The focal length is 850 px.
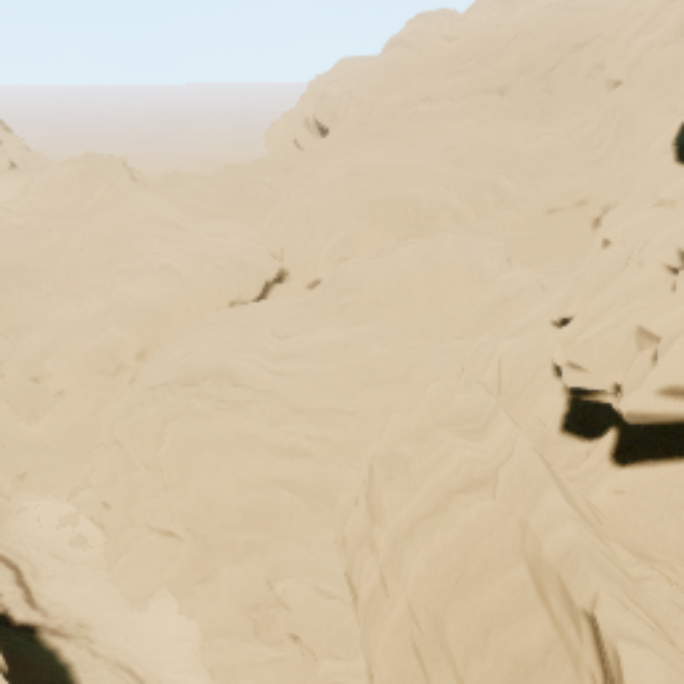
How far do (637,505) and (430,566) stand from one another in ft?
10.9

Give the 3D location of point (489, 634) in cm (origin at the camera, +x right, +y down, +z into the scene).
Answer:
(199, 421, 1336)

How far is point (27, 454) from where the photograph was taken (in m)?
43.6

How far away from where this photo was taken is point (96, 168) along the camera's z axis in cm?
5338

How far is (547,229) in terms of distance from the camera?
43368 mm

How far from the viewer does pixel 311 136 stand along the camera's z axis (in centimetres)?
6159

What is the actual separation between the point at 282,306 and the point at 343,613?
1507cm

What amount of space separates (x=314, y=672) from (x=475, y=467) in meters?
17.9

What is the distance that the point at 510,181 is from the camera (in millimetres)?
44568

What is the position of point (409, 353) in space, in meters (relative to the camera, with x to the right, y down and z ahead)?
(2.41, 0.36, 35.24)

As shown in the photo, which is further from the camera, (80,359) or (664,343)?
(80,359)

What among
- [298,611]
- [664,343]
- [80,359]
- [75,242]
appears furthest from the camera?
[75,242]

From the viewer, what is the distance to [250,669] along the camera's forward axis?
103 feet

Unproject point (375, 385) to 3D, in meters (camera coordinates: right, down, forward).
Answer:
(1.05, 1.63, 34.90)

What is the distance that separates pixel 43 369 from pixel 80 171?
16.4 metres

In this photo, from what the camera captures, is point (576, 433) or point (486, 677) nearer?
point (486, 677)

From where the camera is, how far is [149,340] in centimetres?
4192

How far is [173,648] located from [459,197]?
25.2 meters

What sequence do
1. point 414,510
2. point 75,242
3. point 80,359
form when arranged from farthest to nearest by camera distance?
1. point 75,242
2. point 80,359
3. point 414,510

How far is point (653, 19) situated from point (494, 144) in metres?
9.17

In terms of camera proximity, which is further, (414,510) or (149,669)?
(149,669)

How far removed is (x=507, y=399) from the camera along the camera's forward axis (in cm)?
1691

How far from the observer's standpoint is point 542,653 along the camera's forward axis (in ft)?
41.3
